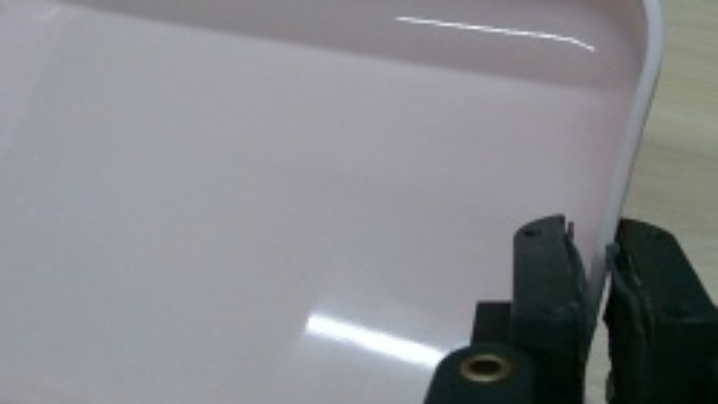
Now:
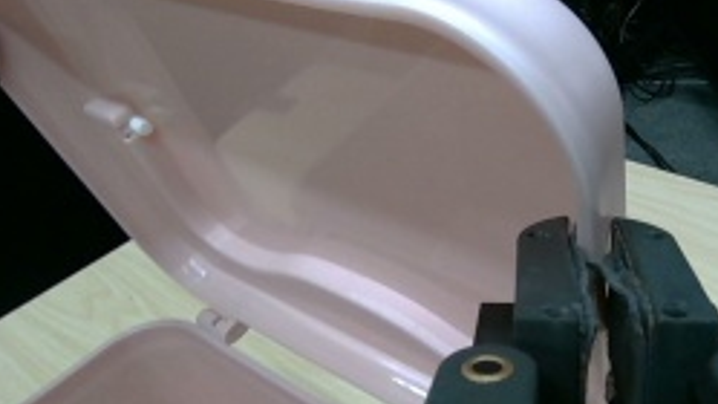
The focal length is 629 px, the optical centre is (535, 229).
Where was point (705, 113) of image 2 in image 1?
out of view
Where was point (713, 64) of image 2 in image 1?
out of view
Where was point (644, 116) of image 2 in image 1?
out of view
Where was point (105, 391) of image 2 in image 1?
out of view
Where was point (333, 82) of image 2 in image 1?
out of view
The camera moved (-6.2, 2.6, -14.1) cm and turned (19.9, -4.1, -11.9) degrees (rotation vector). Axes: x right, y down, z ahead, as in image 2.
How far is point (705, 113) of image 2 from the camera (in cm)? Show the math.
In image 1: out of view, so can't triangulate
Estimated depth ≈ 185.2 cm
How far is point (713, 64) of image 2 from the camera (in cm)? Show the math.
In image 1: out of view, so can't triangulate
Estimated depth ≈ 169.6 cm
